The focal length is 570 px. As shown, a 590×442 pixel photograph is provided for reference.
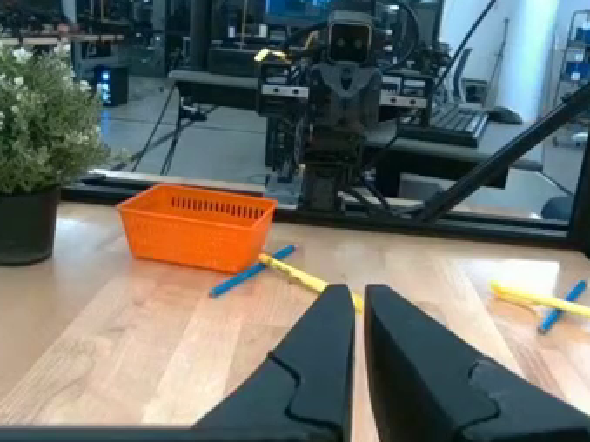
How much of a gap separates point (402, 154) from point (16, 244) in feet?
2.33

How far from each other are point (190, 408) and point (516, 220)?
59.1 cm

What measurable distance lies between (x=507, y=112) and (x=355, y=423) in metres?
1.31

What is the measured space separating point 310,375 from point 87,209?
2.451 ft

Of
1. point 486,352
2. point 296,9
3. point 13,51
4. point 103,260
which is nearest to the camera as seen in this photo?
point 486,352

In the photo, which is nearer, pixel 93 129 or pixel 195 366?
pixel 195 366

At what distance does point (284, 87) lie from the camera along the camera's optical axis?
0.59m

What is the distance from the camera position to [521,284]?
25.10 inches

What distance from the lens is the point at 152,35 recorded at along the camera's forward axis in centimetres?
485.9

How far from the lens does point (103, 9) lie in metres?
4.78

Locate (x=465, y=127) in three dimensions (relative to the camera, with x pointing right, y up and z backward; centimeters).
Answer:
(33.8, 18.5, -110.5)

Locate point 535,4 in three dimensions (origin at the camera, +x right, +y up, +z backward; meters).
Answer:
(2.007, 1.810, -4.608)

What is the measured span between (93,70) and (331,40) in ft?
15.99

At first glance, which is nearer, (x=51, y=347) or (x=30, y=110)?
(x=51, y=347)

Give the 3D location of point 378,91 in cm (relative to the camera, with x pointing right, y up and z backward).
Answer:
(8.6, 13.3, -57.7)

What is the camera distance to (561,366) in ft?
1.55

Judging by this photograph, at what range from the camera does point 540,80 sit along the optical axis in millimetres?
4696

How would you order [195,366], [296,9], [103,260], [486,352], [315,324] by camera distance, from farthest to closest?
[296,9]
[103,260]
[486,352]
[195,366]
[315,324]

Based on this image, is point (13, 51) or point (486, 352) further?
point (13, 51)

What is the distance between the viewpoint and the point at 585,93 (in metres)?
0.70

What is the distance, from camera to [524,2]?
15.247 ft

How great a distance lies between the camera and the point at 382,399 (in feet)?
0.30

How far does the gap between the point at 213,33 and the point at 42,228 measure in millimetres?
784
